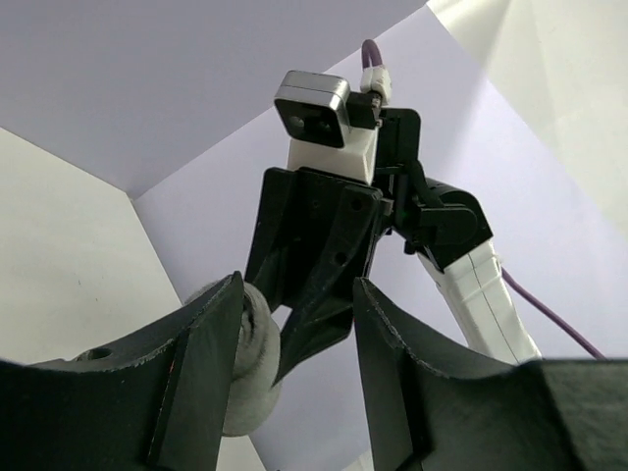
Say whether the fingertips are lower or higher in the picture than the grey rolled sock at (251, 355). In the picture, the fingertips appear higher than the grey rolled sock at (251, 355).
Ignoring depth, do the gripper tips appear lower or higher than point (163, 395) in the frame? The gripper tips are higher in the frame.
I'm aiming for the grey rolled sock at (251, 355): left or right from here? Left, I think.
